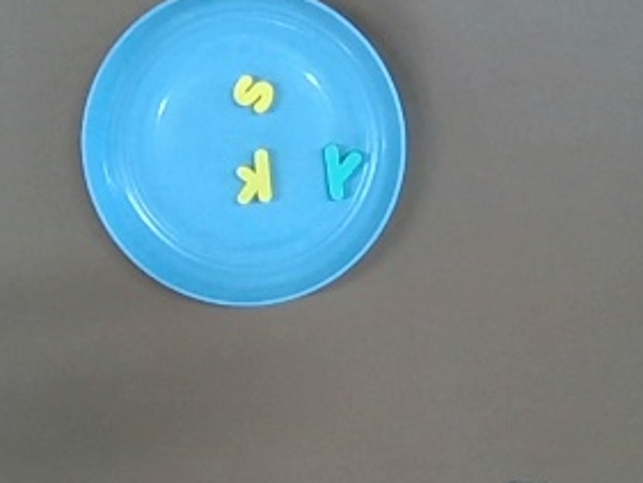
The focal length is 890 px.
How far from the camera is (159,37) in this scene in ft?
1.76

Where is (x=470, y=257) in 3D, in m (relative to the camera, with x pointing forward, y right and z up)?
(0.570, 0.094, -0.009)

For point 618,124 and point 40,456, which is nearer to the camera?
point 618,124

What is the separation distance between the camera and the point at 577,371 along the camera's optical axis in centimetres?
58.3

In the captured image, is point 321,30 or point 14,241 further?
point 14,241

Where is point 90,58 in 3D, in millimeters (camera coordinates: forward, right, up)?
(552, -147, 116)

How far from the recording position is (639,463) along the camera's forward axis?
0.59 meters

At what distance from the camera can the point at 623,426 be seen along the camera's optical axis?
1.931ft

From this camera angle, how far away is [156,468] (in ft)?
1.97

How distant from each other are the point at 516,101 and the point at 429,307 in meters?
0.14

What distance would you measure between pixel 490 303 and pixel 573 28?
0.592ft

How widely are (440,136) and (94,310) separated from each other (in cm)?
25.0

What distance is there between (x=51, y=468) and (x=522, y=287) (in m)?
0.33

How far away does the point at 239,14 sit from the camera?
21.11 inches

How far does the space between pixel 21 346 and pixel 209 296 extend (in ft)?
0.44

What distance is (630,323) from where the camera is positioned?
57.7cm

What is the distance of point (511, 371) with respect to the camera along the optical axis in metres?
0.58

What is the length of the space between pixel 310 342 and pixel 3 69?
0.862ft

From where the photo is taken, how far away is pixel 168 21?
0.53 meters

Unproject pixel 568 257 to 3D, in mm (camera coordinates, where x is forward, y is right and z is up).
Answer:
(570, 157, -9)
